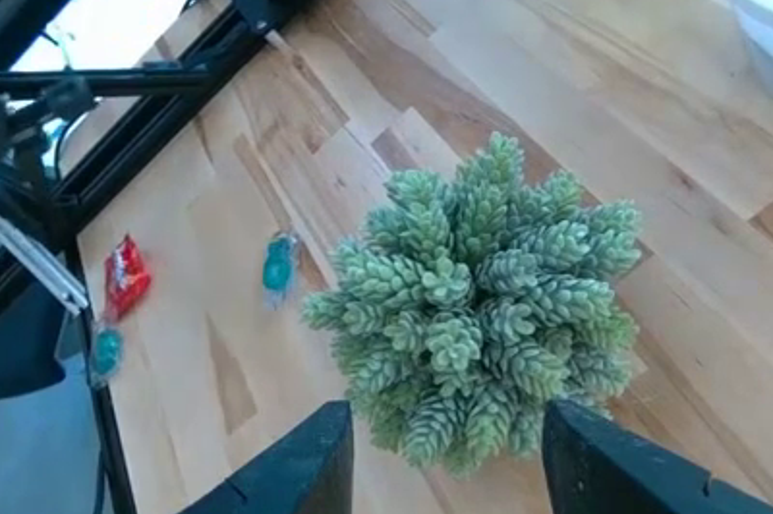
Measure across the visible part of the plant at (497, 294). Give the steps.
Real size ≈ 14.1 cm
Opposite edges: (348, 377), (638, 216)
Apparent size = √((638 − 348)² + (377 − 216)²) = 332 px
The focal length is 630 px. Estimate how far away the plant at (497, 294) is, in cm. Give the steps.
Depth = focal length × real size / apparent size = 630 × 14.1 / 332 = 26.8 cm
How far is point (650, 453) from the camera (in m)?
0.083
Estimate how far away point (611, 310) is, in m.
0.247
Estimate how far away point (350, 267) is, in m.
0.262
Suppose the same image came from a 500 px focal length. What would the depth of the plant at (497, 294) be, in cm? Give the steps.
Depth = focal length × real size / apparent size = 500 × 14.1 / 332 = 21.2 cm
